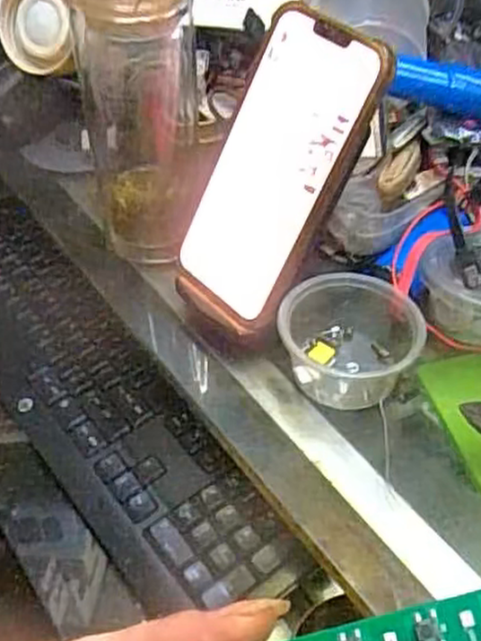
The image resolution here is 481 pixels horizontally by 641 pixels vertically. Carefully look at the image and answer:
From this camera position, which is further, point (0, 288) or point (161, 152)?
point (0, 288)

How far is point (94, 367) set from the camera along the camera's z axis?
1.770ft

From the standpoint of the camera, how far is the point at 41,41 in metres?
0.50

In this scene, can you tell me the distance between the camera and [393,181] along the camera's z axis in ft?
1.44

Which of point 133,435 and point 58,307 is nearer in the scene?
point 133,435

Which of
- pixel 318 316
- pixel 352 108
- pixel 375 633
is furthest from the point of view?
pixel 318 316

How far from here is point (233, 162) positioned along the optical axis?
1.325 ft

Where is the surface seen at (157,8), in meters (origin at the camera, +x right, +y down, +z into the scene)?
(-0.039, -0.149, 0.354)

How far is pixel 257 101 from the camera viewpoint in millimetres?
391

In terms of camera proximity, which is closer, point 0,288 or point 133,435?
point 133,435

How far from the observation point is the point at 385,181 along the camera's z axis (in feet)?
1.44

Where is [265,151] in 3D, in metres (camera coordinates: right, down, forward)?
(0.014, -0.092, 0.395)

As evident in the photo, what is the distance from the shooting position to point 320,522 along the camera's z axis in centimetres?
34.4

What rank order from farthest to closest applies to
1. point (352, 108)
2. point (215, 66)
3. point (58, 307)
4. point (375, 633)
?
1. point (58, 307)
2. point (215, 66)
3. point (352, 108)
4. point (375, 633)

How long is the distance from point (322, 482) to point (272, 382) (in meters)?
0.07

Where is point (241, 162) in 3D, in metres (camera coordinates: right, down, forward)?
(0.001, -0.087, 0.403)

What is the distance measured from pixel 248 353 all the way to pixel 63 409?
17.8cm

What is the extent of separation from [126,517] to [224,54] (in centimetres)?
31.5

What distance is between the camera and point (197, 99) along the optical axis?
500 mm

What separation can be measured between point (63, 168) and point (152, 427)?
0.681 feet

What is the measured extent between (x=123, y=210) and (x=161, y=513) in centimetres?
19.5

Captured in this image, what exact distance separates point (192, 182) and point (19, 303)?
0.22 meters

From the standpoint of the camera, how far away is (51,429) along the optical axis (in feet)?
1.70
